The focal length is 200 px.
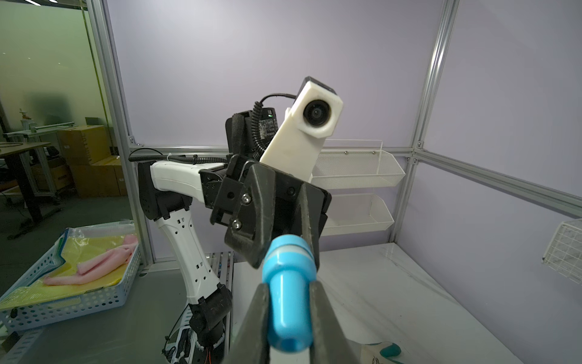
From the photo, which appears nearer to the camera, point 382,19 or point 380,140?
point 382,19

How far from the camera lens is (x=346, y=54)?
2.167 ft

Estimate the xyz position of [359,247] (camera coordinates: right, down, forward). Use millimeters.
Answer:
(309, 283, 879)

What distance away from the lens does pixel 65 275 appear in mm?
617

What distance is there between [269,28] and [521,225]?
83.7 cm

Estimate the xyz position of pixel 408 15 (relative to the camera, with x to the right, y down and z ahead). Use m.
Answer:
(0.394, -0.489, 0.660)

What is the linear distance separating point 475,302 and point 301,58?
88.6cm

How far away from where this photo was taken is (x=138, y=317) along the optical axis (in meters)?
0.563

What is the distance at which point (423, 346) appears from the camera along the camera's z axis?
0.529 metres

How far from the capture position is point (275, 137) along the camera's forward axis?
180mm

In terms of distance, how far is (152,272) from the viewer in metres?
0.707

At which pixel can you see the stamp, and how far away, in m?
(288,312), 0.074 m

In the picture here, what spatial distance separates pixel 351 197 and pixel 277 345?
0.785 meters

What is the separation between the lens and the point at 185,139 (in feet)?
2.124

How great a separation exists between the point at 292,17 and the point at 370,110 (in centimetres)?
38.3

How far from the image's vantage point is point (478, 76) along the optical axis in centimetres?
60.3

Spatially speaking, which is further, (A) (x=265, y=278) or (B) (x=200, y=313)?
(B) (x=200, y=313)

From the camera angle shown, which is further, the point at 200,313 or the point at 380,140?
the point at 380,140
